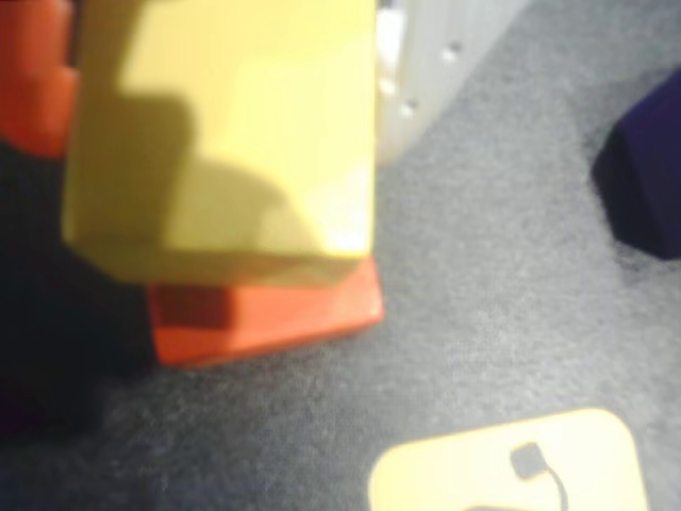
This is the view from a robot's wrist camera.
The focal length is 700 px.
How far is the yellow face sticker at pixel (512, 462) from where the picture was taken?
Roughly 37 mm.
Say the depth of the orange cube at pixel (266, 314).
Roughly 33 mm.
Estimate depth: the spot at pixel (153, 383).
Roughly 37 mm.
Is the spot at pixel (498, 121) nearer than 60 mm to the camera or not? (yes/no)
Yes.
How distant is the spot at pixel (153, 383) from the orange cube at pixel (266, 314)?
Roughly 9 mm.
